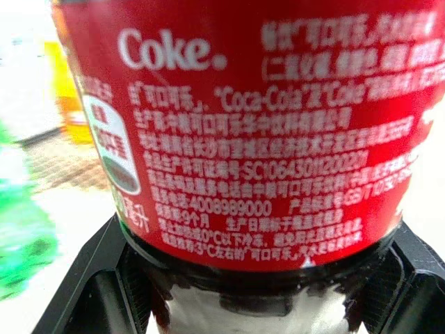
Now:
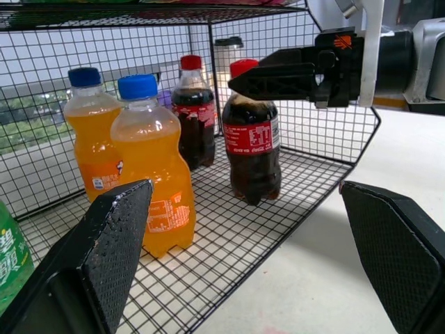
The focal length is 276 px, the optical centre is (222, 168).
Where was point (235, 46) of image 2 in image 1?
out of view
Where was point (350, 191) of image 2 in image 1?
on the gripper
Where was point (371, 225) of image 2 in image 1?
on the gripper
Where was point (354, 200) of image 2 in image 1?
on the gripper
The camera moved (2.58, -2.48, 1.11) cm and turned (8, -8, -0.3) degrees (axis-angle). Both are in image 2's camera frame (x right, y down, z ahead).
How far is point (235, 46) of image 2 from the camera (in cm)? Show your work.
In image 1: out of view, so can't triangulate
Depth by eye ≈ 71.9 cm
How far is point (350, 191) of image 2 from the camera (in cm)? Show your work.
In image 1: it moves with the camera, so can't triangulate
Depth by eye ≈ 9.6 cm
